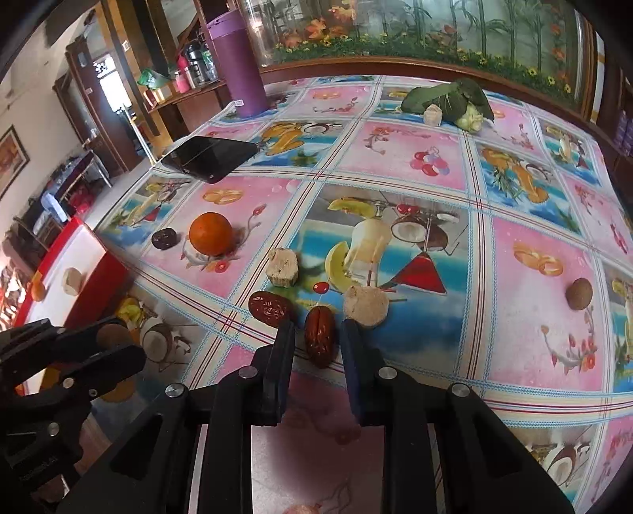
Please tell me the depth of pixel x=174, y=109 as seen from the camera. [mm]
It's 1495 mm away.
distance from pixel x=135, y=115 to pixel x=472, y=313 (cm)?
I get 264.0 cm.
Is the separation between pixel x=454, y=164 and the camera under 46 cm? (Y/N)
Y
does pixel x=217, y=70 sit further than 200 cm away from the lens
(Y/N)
N
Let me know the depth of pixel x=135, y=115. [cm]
Approximately 147.7 cm.
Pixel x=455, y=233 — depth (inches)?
It's about 6.0 in away.
